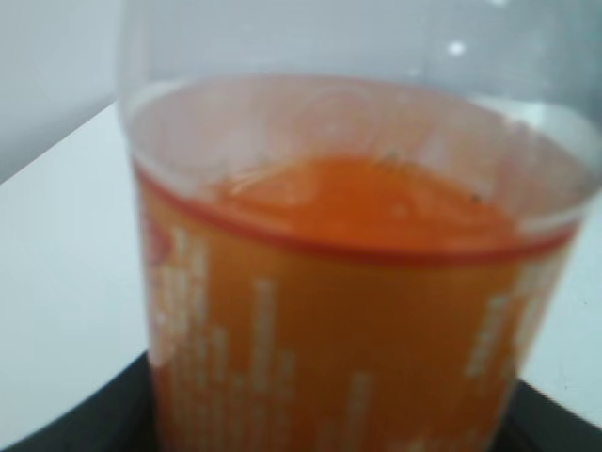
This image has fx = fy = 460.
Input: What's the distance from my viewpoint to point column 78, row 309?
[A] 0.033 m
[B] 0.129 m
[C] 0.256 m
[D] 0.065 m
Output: C
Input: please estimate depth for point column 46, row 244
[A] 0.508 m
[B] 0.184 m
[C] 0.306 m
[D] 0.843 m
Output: C
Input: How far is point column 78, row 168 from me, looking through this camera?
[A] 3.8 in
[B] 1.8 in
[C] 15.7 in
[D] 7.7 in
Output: C
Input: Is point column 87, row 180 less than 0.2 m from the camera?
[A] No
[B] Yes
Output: A
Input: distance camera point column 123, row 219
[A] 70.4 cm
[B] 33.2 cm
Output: B
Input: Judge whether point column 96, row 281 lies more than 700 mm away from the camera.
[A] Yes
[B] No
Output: B
